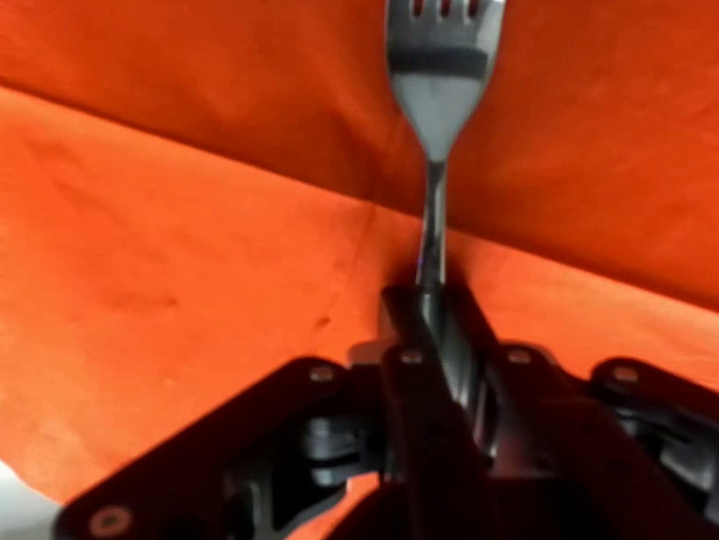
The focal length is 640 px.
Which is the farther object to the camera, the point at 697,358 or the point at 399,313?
the point at 697,358

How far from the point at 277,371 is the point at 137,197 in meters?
0.07

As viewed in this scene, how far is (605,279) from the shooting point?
0.17m

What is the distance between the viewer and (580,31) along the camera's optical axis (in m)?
0.15

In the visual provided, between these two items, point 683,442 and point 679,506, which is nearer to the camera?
point 679,506

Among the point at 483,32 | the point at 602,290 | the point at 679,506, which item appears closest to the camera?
the point at 679,506

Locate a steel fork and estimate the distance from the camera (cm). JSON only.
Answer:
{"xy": [438, 107], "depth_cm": 15.0}

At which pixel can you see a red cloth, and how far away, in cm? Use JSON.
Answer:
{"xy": [142, 300], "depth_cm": 16.8}

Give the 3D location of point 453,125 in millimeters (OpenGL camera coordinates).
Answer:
(22, 34, -151)

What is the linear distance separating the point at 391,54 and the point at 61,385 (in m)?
0.13

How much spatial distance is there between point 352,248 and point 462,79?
0.158 ft

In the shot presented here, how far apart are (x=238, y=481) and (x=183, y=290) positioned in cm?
8.2

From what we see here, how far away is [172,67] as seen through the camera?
149 millimetres

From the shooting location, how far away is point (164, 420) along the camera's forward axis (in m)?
0.18

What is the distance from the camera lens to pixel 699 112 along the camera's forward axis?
15.6 centimetres

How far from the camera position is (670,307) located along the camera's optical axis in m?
0.17

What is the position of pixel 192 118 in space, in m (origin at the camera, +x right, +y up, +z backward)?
(-0.040, 0.037, -0.152)

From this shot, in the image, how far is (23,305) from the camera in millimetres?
172

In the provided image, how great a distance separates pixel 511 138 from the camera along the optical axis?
0.514 ft
